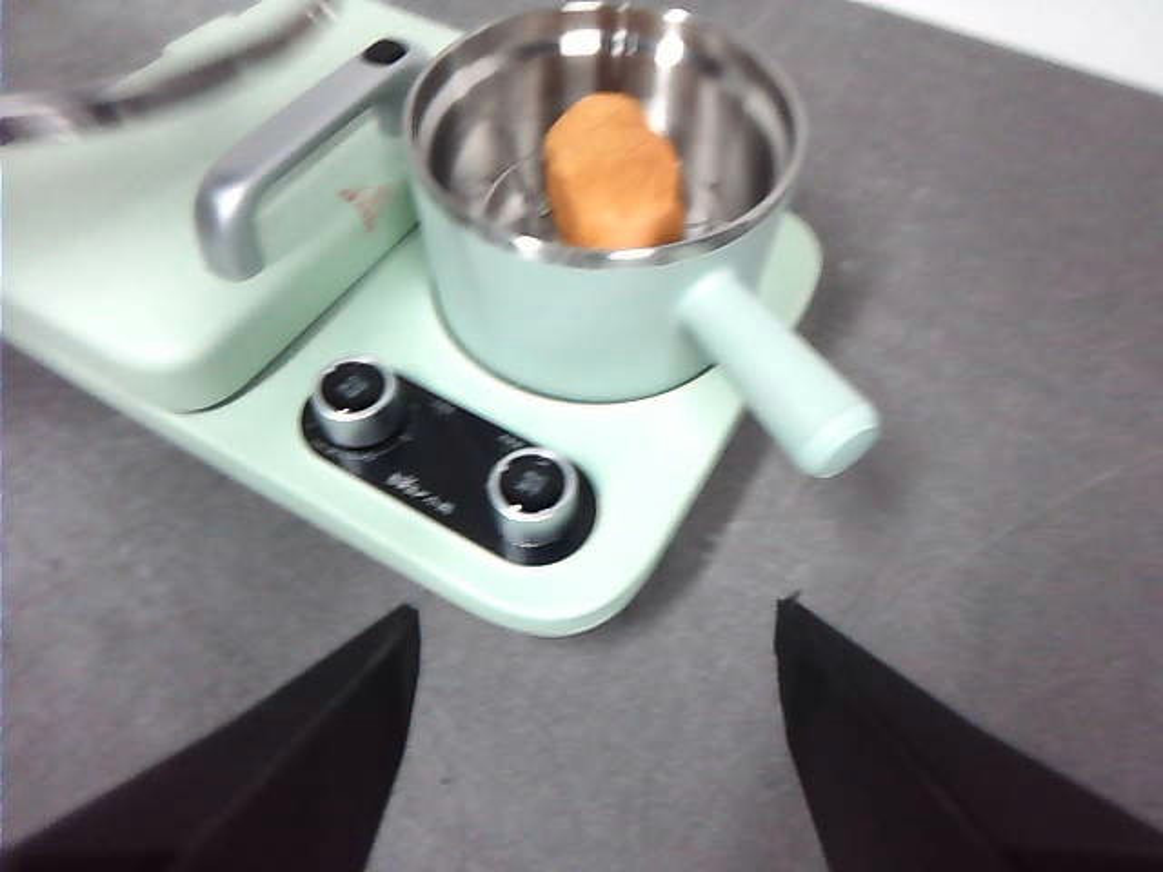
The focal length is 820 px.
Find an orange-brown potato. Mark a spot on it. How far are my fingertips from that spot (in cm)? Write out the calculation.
Where the fingertips would meet: pixel (602, 630), depth ≈ 12.3 cm
Orange-brown potato: pixel (615, 168), depth ≈ 31.5 cm
Forward = object depth - fingertip depth = 31.5 - 12.3 = 19.2 cm
Right of the fingertips ≈ 0.6 cm
Down from the fingertips ≈ -13.2 cm
Distance = √(forward² + right² + down²) = √(19.2² + 0.6² + (-13.2)²) = 23.3 cm
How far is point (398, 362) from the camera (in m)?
0.362
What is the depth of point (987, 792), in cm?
7.3
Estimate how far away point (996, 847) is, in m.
0.066
